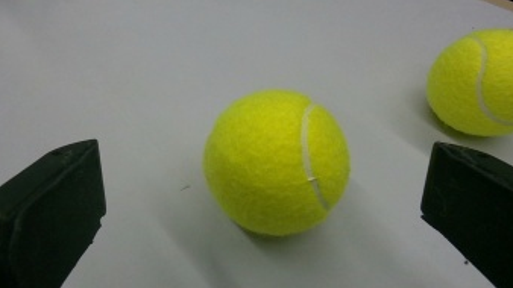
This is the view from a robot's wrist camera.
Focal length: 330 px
Does the tennis ball at (276, 153) fit in 1 inch of space side to side? (Y/N) -> N.
Could you estimate how far the tennis ball at (276, 153) is from the camera in inches? -> 4.9
From this vantage point, how far off is the yellow ball at (494, 73) in inches? -> 7.0
